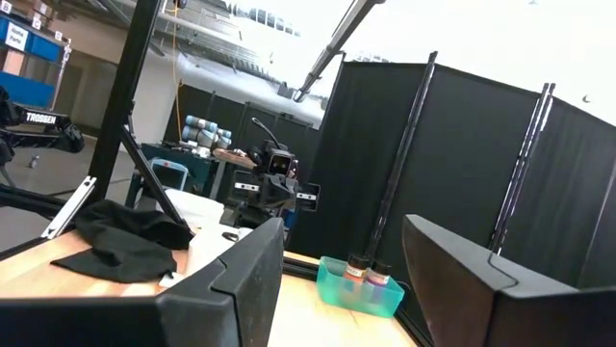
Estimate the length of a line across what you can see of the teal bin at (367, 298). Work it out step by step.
True size ≈ 18.7 cm
Edges: (318, 277), (399, 301)
Size in the image = √((399 − 318)² + (301 − 277)²) = 84 px
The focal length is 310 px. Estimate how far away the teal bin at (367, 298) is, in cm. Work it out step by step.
Depth = focal length × true size ÷ size in the image = 310 × 18.7 ÷ 84 = 69.0 cm
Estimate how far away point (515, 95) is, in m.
1.394
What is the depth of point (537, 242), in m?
1.422
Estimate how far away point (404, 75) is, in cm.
158.6
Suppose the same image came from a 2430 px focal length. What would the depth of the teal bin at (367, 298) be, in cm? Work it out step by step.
Depth = focal length × true size ÷ size in the image = 2430 × 18.7 ÷ 84 = 541.0 cm
